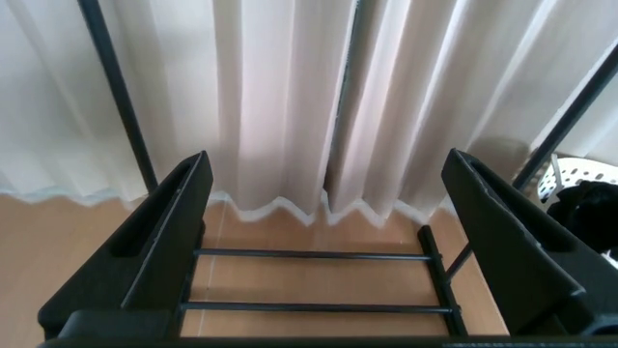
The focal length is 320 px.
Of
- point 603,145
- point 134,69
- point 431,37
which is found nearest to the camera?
point 431,37

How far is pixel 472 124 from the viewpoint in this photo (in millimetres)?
832

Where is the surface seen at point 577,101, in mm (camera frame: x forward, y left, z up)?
(502, -434, 117)

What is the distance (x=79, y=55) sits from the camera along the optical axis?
0.72 meters

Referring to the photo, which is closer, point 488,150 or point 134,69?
point 134,69

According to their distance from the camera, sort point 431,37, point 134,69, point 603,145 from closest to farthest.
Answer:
1. point 431,37
2. point 134,69
3. point 603,145

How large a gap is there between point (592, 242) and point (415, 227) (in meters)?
0.49

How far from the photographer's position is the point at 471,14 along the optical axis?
0.70 metres

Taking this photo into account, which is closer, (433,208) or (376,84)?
(376,84)

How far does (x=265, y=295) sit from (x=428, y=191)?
61.1cm

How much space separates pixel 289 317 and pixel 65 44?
0.85 m

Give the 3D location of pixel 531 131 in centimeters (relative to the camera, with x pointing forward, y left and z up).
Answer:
(87.3, -62.6, 11.7)

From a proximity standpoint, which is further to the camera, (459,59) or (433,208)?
(433,208)

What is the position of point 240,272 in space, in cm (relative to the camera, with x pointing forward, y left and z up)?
(92.3, 19.4, -28.8)

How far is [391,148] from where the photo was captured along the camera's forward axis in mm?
909

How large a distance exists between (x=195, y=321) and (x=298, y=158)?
0.52 metres

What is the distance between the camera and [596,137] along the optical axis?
885 mm

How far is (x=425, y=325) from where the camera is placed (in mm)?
857

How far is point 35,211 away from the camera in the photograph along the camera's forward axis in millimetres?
1034

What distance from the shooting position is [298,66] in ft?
2.51

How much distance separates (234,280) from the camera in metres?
0.90

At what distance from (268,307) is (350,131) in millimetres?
514

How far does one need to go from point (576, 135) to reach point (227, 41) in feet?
3.26
